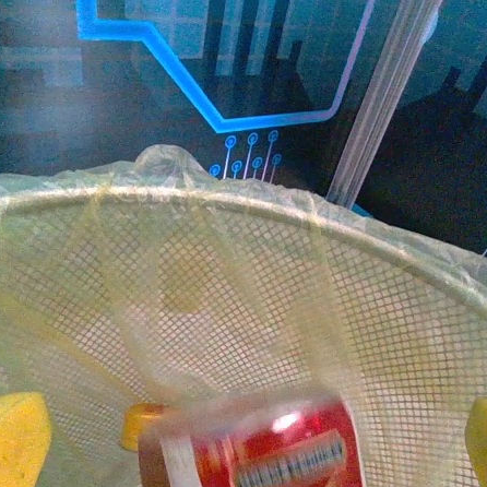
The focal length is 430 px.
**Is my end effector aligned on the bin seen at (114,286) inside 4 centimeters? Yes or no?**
No

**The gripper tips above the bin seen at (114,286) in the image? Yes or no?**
No

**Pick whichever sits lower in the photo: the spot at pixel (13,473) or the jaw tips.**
The spot at pixel (13,473)

